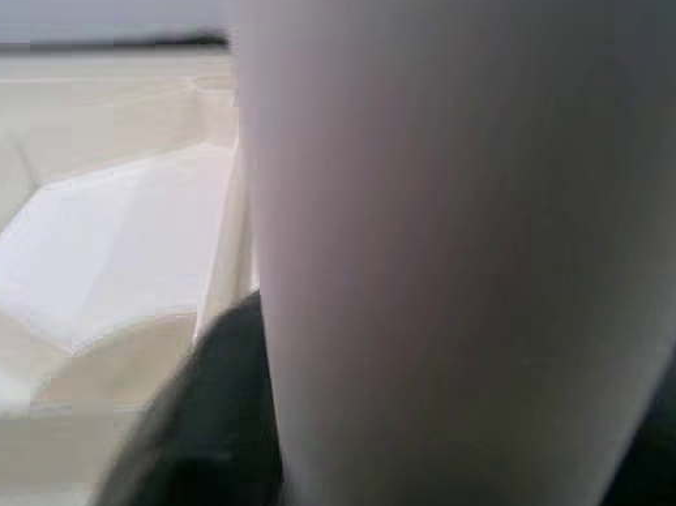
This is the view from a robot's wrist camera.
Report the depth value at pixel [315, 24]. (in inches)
approx. 1.8 in

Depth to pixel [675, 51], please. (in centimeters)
approx. 4.2 cm

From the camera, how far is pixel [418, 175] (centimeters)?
approx. 4.7 cm

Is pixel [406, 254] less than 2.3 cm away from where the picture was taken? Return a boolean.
false

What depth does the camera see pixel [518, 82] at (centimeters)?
approx. 4.3 cm

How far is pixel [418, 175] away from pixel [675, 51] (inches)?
approx. 0.9 in

